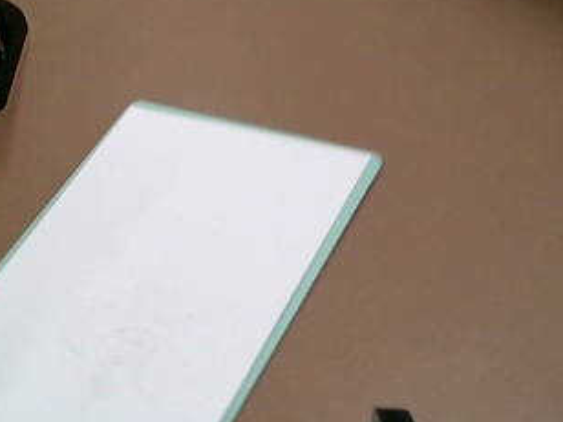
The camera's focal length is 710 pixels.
Which is nearer to the camera, would you say: point (198, 183) or point (399, 225)?
[1] point (399, 225) [2] point (198, 183)
Answer: 1
how far away is point (472, 92) from point (271, 251)
[1] 237 mm [2] 165 mm [3] 487 mm [4] 340 mm
Answer: 2
So is point (472, 92) further from the camera than 900 mm, would you say?
[1] No [2] Yes
Answer: 1
Point (403, 134) and point (198, 183): distance?
[1] 138 mm [2] 236 mm
Answer: 1
For this image, determine the depth of point (403, 134).
[1] 453 mm [2] 302 mm [3] 201 mm
Answer: 1
How long would a straight line from point (154, 342) to point (399, 225) be?
[1] 341 mm [2] 71 mm [3] 155 mm [4] 751 mm
Answer: 3
